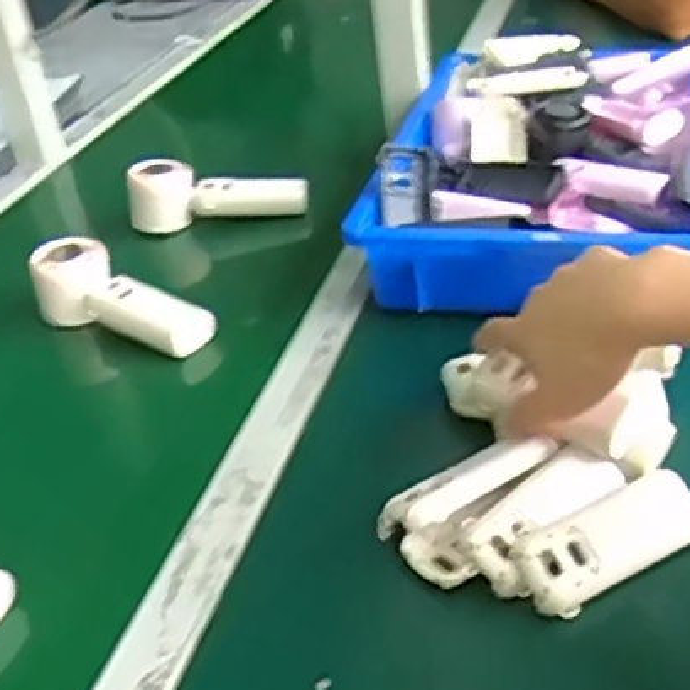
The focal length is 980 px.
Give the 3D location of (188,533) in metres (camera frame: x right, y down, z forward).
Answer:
(-0.091, 0.111, 0.584)

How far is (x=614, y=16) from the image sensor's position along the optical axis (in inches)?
55.08

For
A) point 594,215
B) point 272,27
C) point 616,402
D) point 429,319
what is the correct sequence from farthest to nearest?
1. point 272,27
2. point 429,319
3. point 594,215
4. point 616,402

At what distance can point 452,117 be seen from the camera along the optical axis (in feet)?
2.92

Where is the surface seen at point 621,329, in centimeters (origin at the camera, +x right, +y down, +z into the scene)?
(13.7, -0.7, 47.7)

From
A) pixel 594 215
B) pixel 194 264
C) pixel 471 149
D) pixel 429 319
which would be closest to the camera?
pixel 594 215

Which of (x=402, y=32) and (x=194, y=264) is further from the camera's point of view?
(x=194, y=264)

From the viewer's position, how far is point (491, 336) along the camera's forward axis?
0.60 meters

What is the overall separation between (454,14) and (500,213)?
1.28m

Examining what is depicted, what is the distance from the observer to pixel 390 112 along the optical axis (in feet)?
3.16

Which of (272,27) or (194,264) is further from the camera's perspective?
(272,27)

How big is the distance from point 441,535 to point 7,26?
0.79 metres

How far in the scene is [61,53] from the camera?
1578 mm

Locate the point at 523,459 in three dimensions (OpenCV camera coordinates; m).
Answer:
(0.104, 0.066, 0.563)

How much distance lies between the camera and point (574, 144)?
2.753ft

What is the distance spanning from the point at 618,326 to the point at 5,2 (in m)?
0.83

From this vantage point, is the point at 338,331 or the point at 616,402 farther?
the point at 338,331

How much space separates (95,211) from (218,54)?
0.50 metres

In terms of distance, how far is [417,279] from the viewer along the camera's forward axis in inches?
28.79

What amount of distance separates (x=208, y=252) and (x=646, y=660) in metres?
0.58

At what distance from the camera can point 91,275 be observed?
31.47 inches

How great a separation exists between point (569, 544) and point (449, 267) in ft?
0.89

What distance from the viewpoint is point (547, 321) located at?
1.637 ft
